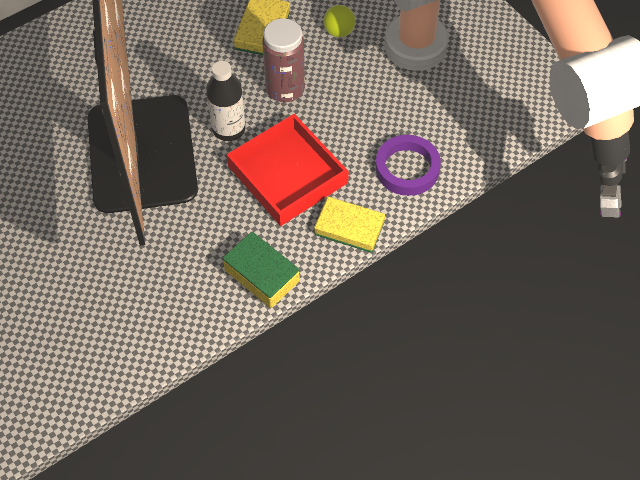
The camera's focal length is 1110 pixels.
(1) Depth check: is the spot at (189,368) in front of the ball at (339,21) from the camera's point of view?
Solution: Yes
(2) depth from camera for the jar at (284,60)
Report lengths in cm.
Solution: 180 cm
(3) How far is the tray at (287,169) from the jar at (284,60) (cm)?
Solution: 18 cm
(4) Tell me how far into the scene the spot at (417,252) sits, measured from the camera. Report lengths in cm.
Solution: 277 cm
